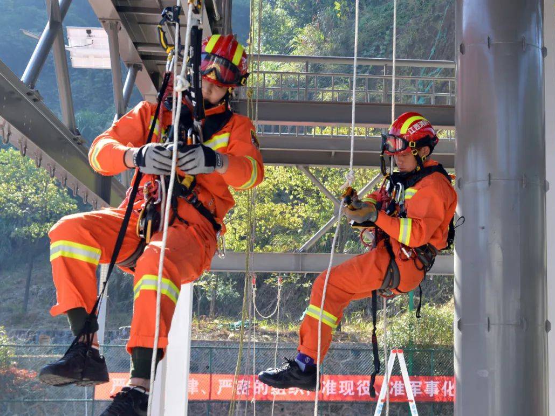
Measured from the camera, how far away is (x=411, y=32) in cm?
3587

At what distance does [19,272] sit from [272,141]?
37.0m

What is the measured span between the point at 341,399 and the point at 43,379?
52.8ft

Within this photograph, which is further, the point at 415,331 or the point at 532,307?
the point at 415,331

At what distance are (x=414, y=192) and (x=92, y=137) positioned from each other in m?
43.7

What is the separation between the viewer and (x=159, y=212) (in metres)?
3.53

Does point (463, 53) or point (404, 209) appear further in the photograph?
point (463, 53)

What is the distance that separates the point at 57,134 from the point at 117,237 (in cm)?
252

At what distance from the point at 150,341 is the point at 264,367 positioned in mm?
20099

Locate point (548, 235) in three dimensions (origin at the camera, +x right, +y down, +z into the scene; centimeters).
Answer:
(226, 23, 611)

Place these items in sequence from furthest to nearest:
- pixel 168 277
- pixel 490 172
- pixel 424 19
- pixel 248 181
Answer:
pixel 424 19
pixel 490 172
pixel 248 181
pixel 168 277

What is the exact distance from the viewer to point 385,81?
9570mm

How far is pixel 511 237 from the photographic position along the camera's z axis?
5290mm

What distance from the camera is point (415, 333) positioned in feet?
78.8

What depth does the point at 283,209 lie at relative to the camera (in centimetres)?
2780

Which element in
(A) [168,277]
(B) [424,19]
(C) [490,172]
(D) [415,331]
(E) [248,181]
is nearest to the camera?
(A) [168,277]

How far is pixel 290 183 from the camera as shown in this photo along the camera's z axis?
2743cm

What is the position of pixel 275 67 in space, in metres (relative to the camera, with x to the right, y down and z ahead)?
(-0.12, -7.57, 39.69)

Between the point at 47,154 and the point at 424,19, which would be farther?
the point at 424,19

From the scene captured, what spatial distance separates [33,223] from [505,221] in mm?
36847

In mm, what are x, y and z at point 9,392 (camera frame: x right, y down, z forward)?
(-8847, 6109, 24430)

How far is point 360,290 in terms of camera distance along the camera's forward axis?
14.8 feet

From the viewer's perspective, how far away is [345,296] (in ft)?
14.9
